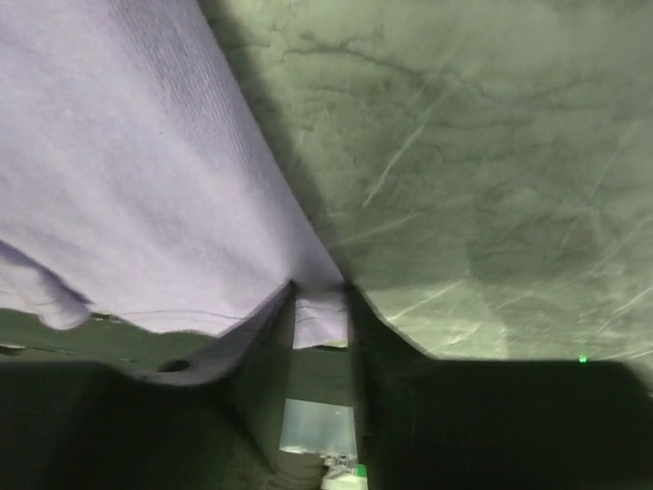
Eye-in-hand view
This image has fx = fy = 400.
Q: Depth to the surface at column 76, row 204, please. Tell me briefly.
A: Roughly 121mm from the viewpoint.
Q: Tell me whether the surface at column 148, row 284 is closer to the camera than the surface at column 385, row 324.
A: no
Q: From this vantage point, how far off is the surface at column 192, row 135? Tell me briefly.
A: 89mm or so.
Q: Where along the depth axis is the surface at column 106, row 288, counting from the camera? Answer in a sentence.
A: The camera is 156mm from the surface at column 106, row 288.
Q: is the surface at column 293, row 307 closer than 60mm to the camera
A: no
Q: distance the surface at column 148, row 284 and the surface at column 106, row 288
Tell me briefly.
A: About 19mm apart.
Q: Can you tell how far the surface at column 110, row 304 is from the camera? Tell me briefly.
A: Estimated at 168mm.
